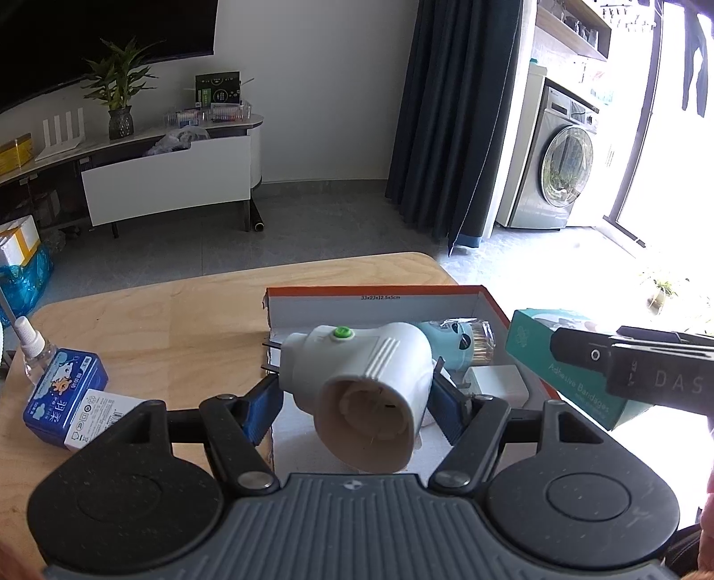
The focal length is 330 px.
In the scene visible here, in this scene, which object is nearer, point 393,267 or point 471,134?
point 393,267

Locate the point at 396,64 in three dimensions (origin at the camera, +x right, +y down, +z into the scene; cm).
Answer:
(18.8, -113.3, 126.5)

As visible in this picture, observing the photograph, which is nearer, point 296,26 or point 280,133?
point 296,26

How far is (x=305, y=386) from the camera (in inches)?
4.64

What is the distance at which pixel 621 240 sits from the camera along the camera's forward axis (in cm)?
186.2

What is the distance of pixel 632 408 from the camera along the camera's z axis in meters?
0.12

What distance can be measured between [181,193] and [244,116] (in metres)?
0.38

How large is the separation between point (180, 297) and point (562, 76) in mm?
2674

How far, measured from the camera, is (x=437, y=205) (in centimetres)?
131.4

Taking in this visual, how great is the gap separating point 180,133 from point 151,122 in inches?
14.36

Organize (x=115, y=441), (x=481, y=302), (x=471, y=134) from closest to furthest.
(x=115, y=441) < (x=481, y=302) < (x=471, y=134)

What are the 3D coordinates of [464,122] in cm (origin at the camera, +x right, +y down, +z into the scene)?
(39.1, -66.1, 103.1)

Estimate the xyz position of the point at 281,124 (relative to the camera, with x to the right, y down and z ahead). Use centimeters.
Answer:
(-33.2, -80.8, 130.8)

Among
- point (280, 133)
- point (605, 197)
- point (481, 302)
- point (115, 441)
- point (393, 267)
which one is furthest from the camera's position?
point (605, 197)

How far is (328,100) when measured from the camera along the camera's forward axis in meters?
1.30

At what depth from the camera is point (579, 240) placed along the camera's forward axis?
174.7cm

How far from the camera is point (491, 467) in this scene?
0.07m

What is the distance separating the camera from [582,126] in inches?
51.10

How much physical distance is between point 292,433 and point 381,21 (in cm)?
163.8

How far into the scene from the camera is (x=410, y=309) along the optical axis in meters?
0.33

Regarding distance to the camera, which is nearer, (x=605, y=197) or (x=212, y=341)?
(x=212, y=341)

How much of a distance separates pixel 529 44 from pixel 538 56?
1113 mm

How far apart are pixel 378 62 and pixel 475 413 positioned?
162.0 cm
